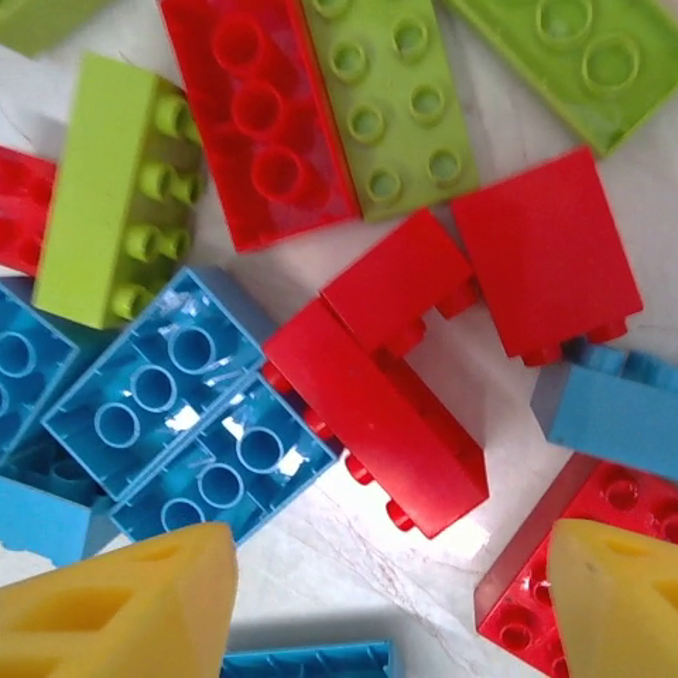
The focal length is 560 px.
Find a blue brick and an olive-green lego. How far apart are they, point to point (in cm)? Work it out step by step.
Blue brick: at (177, 363), depth ≈ 14.5 cm
Olive-green lego: at (129, 187), depth ≈ 13.3 cm
Gap in the image plane ≈ 4.4 cm
Depth gap = 14.5 − 13.3 = 1.2 cm
Total distance = √(gap in the image plane² + depth gap²) = √(4.4² + 1.2²) = 4.6 cm
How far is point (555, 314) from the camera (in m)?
0.124
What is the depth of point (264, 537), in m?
0.177
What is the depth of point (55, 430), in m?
0.153
